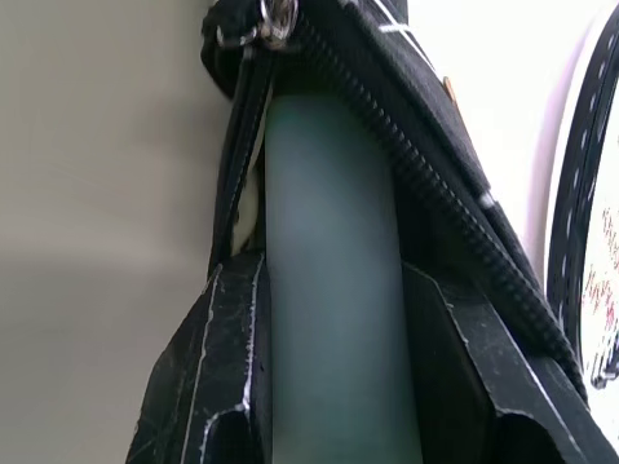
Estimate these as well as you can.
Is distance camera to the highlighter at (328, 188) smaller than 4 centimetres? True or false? False.
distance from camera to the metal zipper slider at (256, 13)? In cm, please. 7 centimetres.
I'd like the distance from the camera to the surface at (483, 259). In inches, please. 3 inches.
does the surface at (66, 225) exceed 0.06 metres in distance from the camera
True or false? True.
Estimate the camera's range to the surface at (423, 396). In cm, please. 8 centimetres.
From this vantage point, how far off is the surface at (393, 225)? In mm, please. 84 millimetres.
